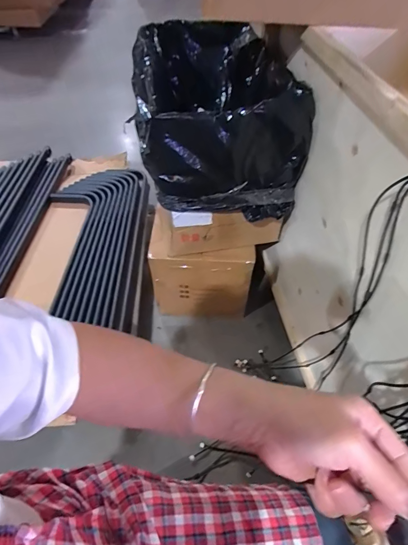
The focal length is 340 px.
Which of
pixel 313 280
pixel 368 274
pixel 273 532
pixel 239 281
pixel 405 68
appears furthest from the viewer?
pixel 405 68

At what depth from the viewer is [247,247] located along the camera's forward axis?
3.276ft

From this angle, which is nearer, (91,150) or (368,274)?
(368,274)

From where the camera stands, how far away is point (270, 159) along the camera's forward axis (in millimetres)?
765

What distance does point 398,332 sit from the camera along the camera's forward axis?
55.5 centimetres

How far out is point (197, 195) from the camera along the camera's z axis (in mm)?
805

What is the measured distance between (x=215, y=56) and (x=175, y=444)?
1140 millimetres

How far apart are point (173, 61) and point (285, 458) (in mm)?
1135

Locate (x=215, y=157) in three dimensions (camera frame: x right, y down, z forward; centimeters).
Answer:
(2.6, -25.0, 73.6)

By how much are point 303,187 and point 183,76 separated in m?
0.551

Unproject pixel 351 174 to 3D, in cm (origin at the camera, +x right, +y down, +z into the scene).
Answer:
(28.6, -19.1, 65.6)

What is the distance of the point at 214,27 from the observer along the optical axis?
0.965 m

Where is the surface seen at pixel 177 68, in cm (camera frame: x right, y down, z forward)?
(-8.3, -63.7, 105.8)

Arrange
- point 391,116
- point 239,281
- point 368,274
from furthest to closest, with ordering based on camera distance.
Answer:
point 239,281 → point 368,274 → point 391,116

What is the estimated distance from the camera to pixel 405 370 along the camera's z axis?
549 millimetres

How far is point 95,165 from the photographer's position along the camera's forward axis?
156.6 cm

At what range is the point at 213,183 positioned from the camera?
78.5 centimetres

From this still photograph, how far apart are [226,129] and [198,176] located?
130mm

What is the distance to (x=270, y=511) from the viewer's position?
15.55 inches

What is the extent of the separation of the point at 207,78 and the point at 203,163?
47.0 centimetres

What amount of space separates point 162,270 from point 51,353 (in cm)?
79.0

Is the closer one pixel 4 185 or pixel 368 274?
pixel 368 274

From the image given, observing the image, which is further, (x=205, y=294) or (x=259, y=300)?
(x=259, y=300)
